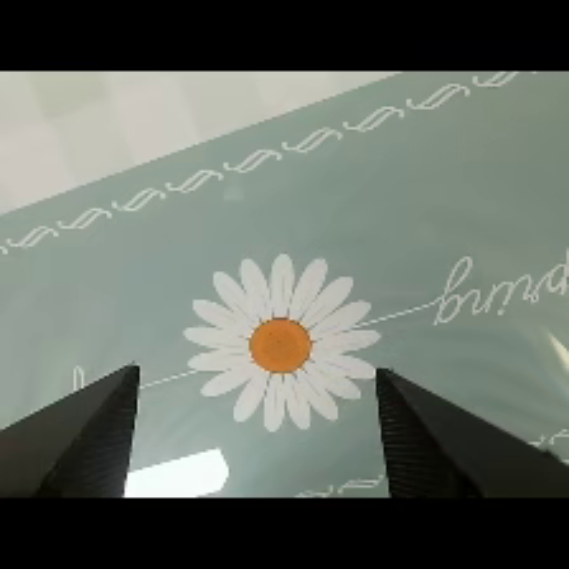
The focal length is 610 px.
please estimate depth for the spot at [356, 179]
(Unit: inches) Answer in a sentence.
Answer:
It's about 13.3 inches away.
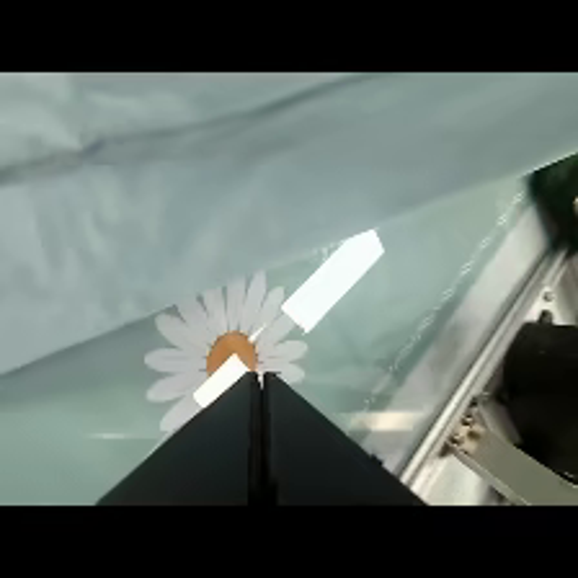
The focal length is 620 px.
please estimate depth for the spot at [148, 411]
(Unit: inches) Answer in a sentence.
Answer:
It's about 13.8 inches away.
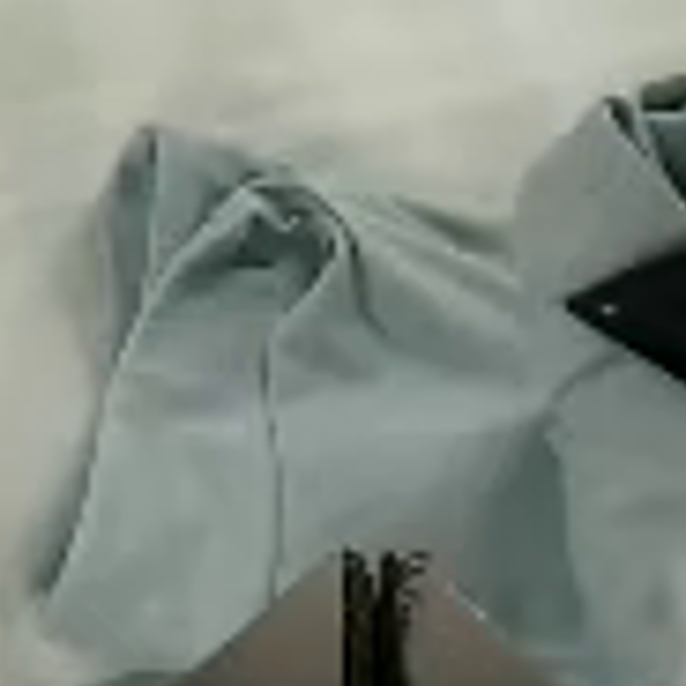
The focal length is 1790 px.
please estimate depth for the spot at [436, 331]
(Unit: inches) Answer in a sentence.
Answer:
It's about 23.9 inches away.
